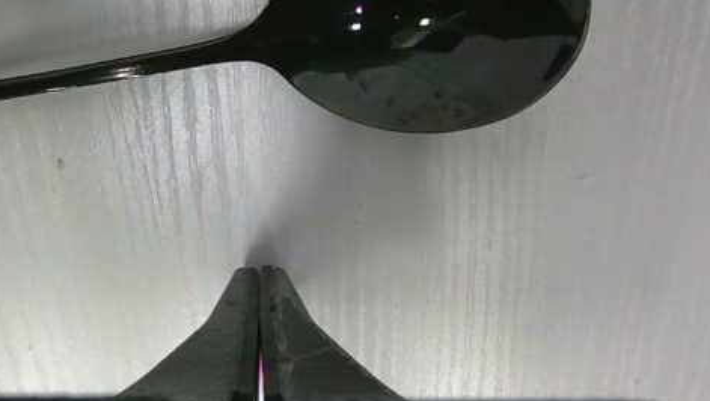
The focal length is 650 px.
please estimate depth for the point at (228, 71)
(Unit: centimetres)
12.8 centimetres

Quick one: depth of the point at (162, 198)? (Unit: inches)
5.6 inches

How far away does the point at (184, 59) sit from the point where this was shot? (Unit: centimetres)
12.5 centimetres

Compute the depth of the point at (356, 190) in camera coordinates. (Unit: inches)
5.5 inches

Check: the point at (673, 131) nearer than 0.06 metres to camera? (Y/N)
N

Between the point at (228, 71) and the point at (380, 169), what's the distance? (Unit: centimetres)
3.7 centimetres

